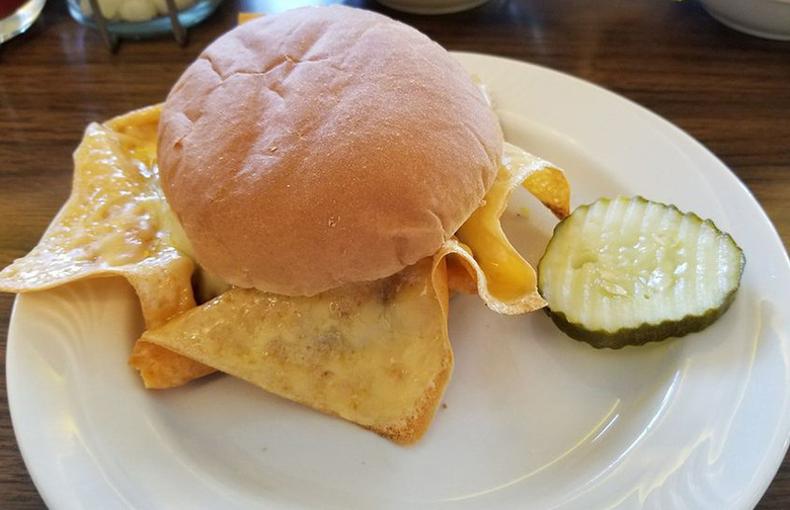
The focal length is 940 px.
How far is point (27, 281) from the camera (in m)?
0.290
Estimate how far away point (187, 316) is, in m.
0.294
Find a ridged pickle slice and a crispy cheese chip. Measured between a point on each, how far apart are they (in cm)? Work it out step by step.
Ridged pickle slice: pixel (637, 273), depth ≈ 30.0 cm
Crispy cheese chip: pixel (333, 347), depth ≈ 29.5 cm
Gap across the image ≈ 10.0 cm
Depth gap = 30.0 - 29.5 = 0.5 cm
Straight-line distance = √(gap across the image² + depth gap²) = √(10.0² + 0.5²) = 10.0 cm
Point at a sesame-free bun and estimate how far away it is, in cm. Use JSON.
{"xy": [323, 149], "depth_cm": 27.1}
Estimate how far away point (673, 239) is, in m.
0.303
